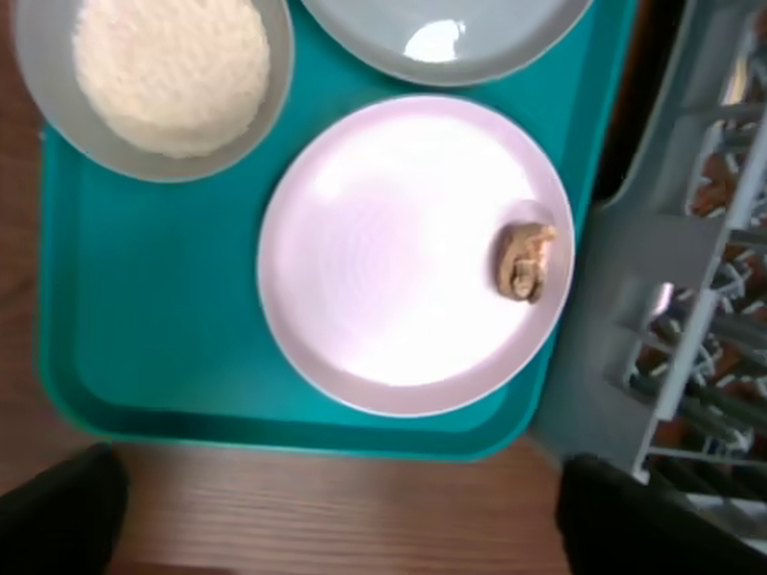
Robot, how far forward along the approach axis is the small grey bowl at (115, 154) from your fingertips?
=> 18.4 cm
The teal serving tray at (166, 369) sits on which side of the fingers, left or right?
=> left
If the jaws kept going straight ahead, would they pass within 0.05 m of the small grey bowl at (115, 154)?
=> no
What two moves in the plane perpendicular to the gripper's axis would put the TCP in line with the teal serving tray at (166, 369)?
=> left by 10.6 cm, down by 10.9 cm
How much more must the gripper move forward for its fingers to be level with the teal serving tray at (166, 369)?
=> 18.7 cm
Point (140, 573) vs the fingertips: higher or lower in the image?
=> lower
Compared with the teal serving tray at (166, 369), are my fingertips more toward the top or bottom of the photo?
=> bottom
